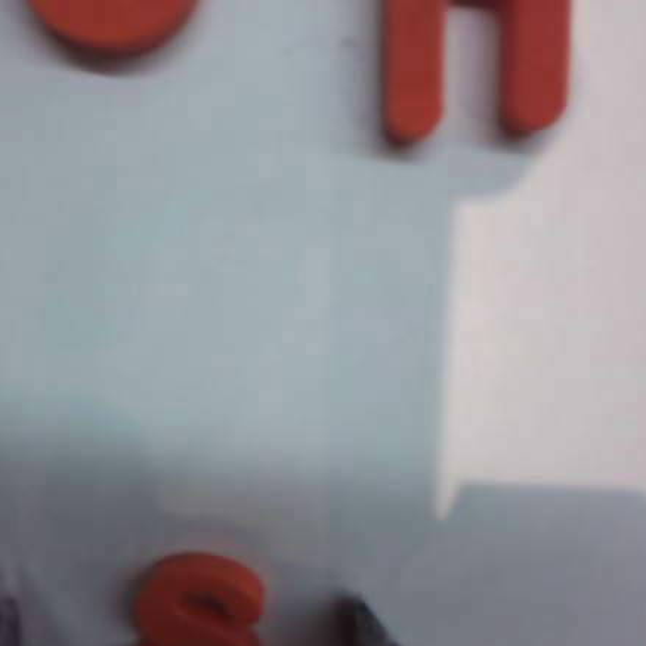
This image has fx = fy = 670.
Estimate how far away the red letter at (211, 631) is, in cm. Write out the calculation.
Physical span ≈ 1.7 cm
Opposite edges: (139, 629), (253, 633)
Span in pixels = √((253 − 139)² + (633 − 629)²) = 114 px
Depth = focal length × physical span / span in pixels = 670 × 1.7 / 114 = 10.0 cm
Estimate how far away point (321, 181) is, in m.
0.089
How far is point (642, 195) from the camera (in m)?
0.086
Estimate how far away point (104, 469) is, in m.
0.099
